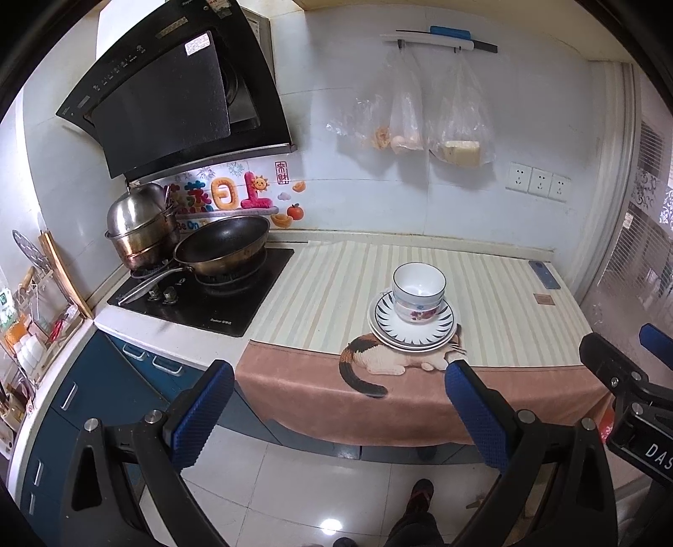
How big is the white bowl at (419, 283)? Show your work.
Actual size ~ 11.5 cm
Edge pixels: (393, 281), (445, 287)
Apparent size = sqrt((445 - 393)**2 + (287 - 281)**2) = 52 px
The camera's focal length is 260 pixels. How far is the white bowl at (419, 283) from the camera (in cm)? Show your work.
Depth = focal length * actual size / apparent size = 260 * 11.5 / 52 = 57.5 cm
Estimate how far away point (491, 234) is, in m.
0.782
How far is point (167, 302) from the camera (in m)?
0.705
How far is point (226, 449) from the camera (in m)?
1.011
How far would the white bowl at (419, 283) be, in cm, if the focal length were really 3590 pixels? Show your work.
Depth = focal length * actual size / apparent size = 3590 * 11.5 / 52 = 793.9 cm
